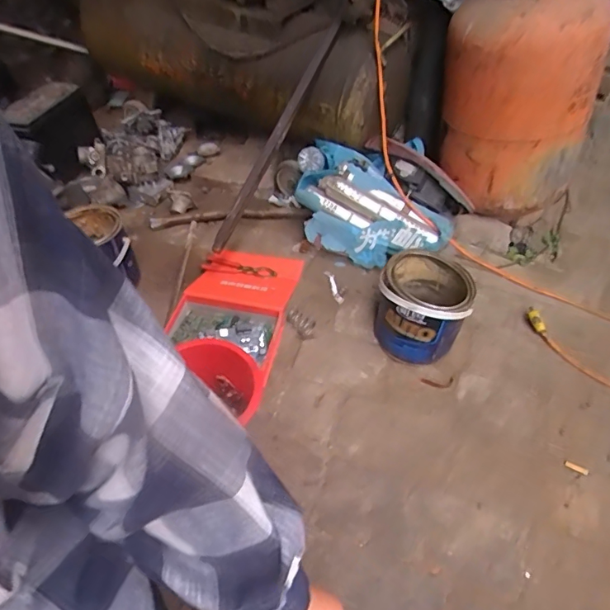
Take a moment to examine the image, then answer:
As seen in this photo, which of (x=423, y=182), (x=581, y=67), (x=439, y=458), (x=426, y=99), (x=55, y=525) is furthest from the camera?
(x=426, y=99)

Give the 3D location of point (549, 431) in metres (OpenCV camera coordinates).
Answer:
(0.401, 0.208, 0.788)

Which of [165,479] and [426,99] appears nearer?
[165,479]

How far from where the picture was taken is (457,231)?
1101 millimetres

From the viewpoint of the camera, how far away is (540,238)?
3.667 feet

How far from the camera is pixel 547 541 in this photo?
668 mm

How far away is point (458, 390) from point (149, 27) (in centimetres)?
118.0

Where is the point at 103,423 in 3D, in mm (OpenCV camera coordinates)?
(-111, 65, 260)

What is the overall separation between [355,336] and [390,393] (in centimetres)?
14.4

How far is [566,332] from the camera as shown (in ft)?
3.001

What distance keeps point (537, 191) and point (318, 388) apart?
2.103 feet

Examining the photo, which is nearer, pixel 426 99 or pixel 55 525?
pixel 55 525

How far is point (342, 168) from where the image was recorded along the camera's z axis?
1.100m

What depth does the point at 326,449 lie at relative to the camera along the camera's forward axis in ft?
2.566

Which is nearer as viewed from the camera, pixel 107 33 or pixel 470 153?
pixel 470 153

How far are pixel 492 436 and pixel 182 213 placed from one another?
0.868 metres

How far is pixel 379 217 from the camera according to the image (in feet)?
3.373

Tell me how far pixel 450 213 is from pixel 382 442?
0.610m

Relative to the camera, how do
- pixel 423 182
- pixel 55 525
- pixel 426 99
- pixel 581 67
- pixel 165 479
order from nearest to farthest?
pixel 165 479, pixel 55 525, pixel 581 67, pixel 423 182, pixel 426 99

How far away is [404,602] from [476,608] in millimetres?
91

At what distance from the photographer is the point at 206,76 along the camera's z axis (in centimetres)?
122.0

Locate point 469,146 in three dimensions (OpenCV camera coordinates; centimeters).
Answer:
(36.6, -35.4, 105.5)

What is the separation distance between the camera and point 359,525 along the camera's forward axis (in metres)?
0.694
